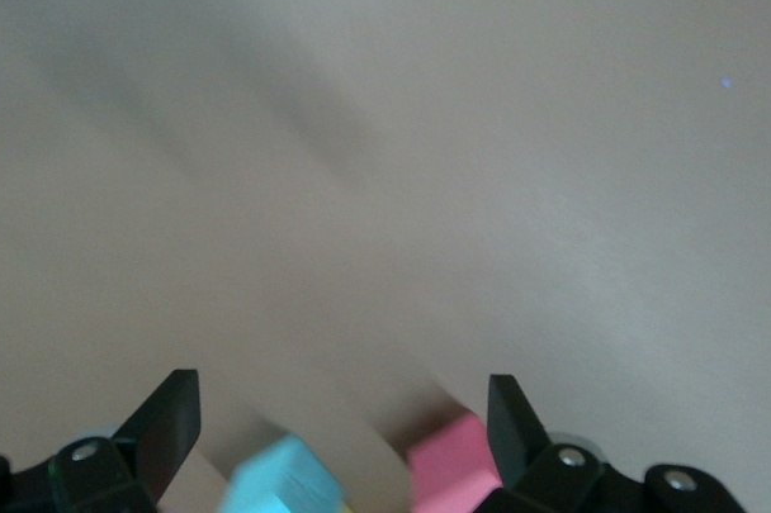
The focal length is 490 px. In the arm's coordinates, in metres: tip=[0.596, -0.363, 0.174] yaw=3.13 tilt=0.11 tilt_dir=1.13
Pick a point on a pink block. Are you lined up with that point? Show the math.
Pink block: pixel (454, 474)
Where the gripper would land: (372, 256)
Gap right in the picture ≈ 0.054 m
Gap up in the picture ≈ -0.132 m
Picture right, in the arm's axes = (cos(yaw), sin(yaw)) = (cos(3.13), sin(3.13)) = (-1.000, 0.012)
Picture up, in the arm's axes = (-sin(yaw), cos(yaw)) = (-0.012, -1.000)
Move = gap right × picture right + gap up × picture up = 0.054 × (-1.000, 0.012) + (-0.132) × (-0.012, -1.000) = (-0.052, 0.133) m
Target = tip + move = (0.596, -0.363) + (-0.052, 0.133) = (0.544, -0.230) m
Distance to move = √((-0.052)² + 0.133²) = 0.143 m
Lined up (within 0.02 m)? 0.143 ≥ 0.02, so no
